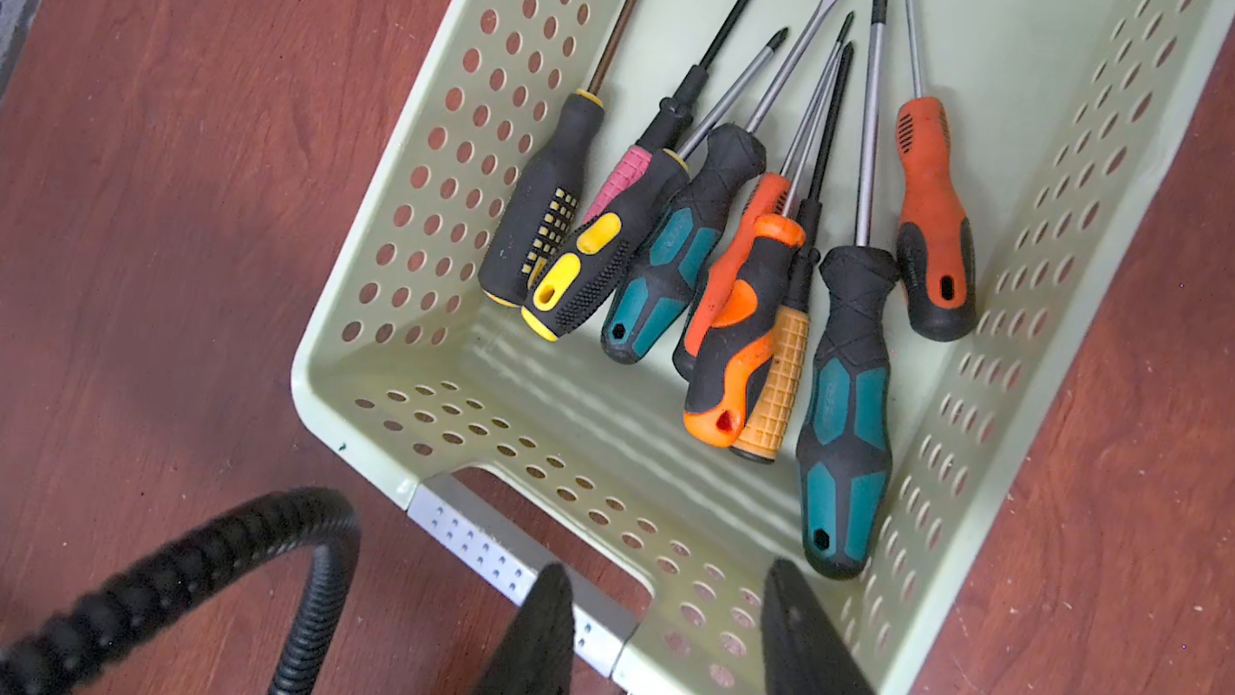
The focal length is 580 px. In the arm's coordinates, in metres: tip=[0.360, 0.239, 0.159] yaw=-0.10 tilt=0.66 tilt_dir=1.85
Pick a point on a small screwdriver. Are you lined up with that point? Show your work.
Small screwdriver: at (842, 436)
Spot straight below the gripper: (776, 464)
Error right in the picture ≈ 0.025 m
Error up in the picture ≈ 0.013 m
Picture right, in the arm's axes = (cos(yaw), sin(yaw)) = (cos(-0.10), sin(-0.10)) = (0.995, -0.100)
Picture up, in the arm's axes = (-sin(yaw), cos(yaw)) = (0.100, 0.995)
Move = error right × picture right + error up × picture up = 0.025 × (0.995, -0.100) + 0.013 × (0.100, 0.995) = (0.026, 0.010) m
Goal = tip + move = (0.360, 0.239) + (0.026, 0.010) = (0.386, 0.249) m
Length of the move = √(0.026² + 0.010²) = 0.028 m
Lined up (within 0.02 m)? 0.028 ≥ 0.02, so no
